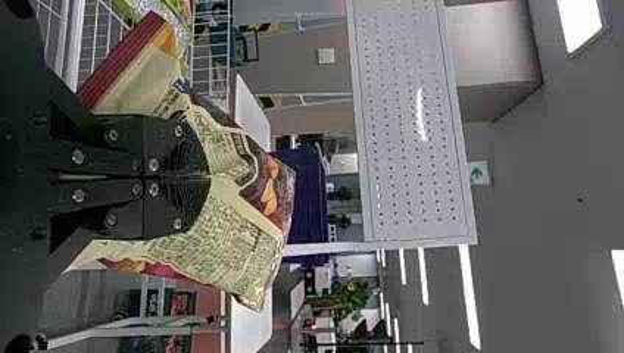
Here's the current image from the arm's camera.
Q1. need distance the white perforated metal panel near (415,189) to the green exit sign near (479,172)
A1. Measured point to point, the white perforated metal panel near (415,189) and the green exit sign near (479,172) are 2.885 metres apart.

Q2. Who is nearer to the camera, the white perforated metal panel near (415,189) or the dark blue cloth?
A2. The white perforated metal panel near (415,189) and the dark blue cloth differ in depth, and the closer of them is the white perforated metal panel.

